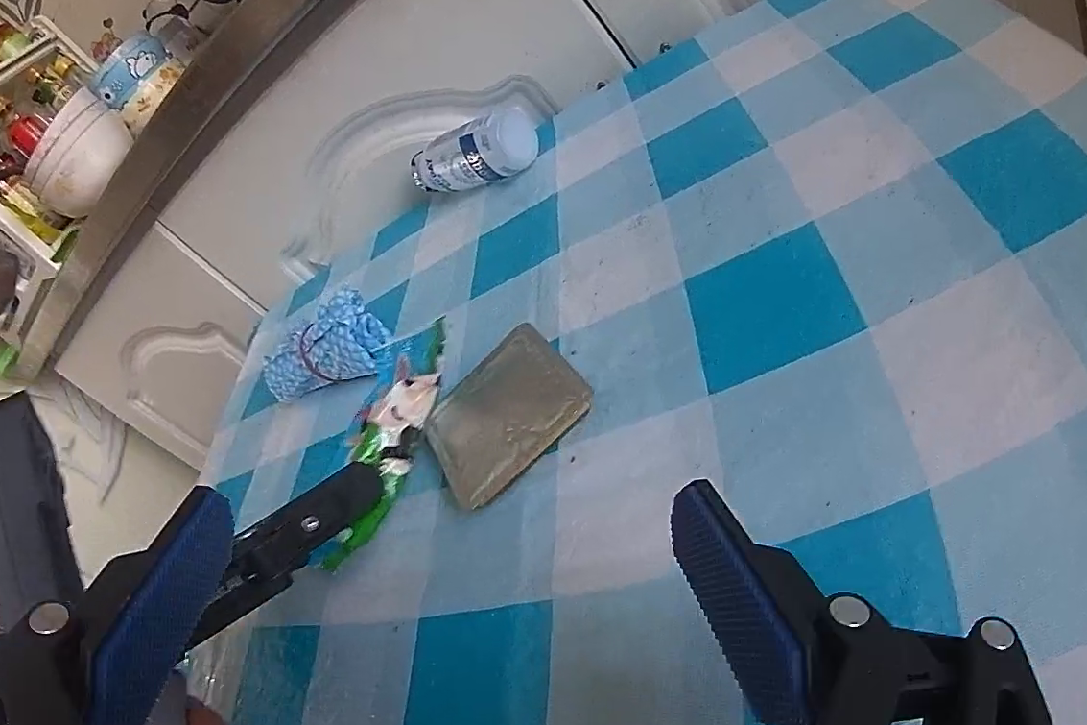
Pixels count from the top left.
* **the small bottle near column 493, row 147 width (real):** 4.1 centimetres
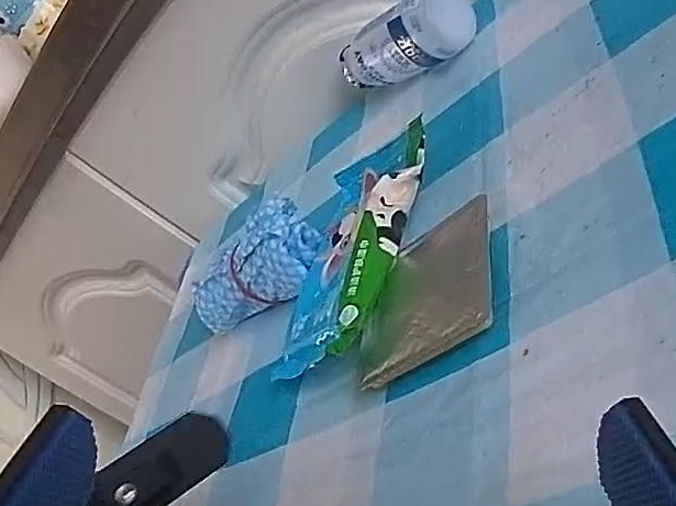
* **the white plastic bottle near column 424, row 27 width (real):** 4.0 centimetres
